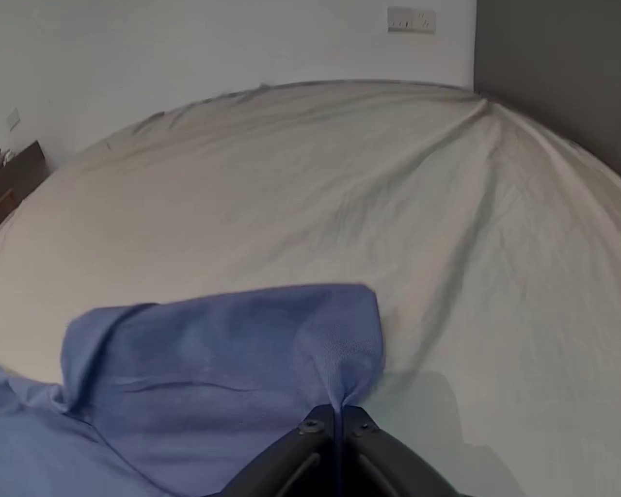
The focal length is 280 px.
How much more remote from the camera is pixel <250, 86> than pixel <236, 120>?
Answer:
0.398 m
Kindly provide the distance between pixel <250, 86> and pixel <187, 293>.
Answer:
1.047 m
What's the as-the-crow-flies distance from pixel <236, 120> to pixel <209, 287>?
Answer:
0.509 m
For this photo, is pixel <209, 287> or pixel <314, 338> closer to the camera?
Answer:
Pixel <314, 338>
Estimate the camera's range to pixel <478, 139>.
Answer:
0.360 m
